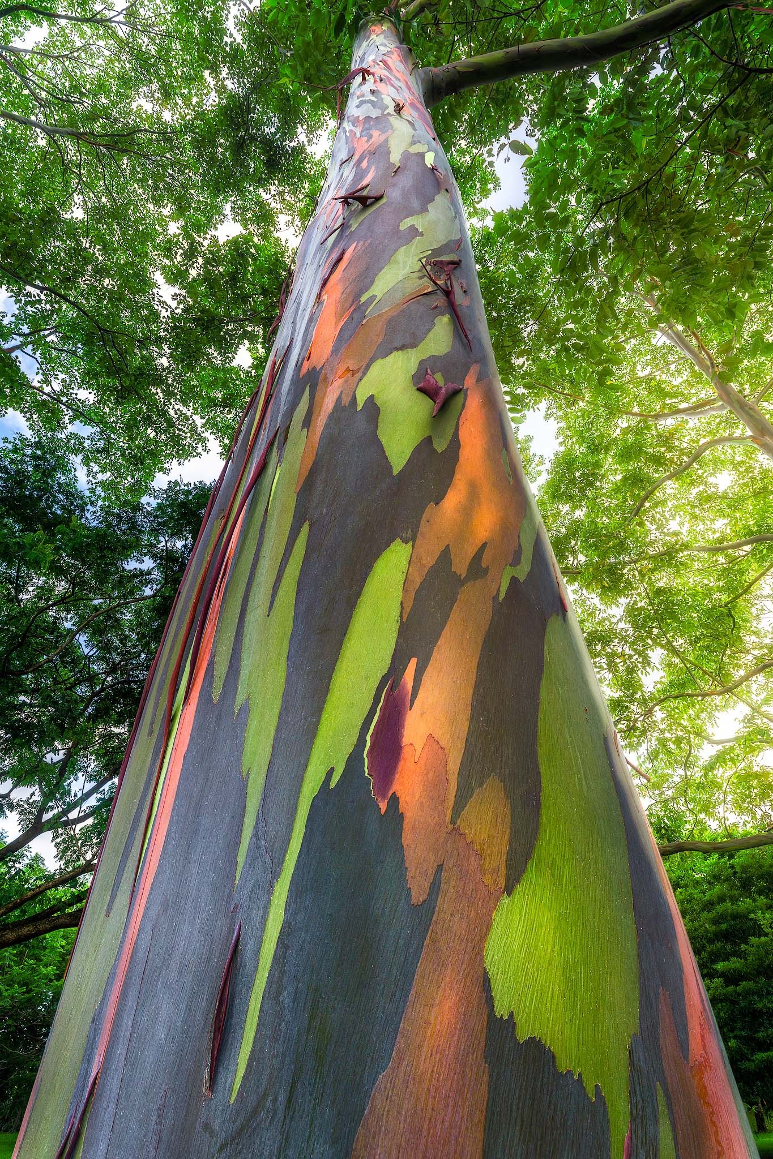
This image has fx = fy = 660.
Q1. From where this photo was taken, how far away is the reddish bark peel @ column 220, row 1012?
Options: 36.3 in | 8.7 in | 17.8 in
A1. 36.3 in

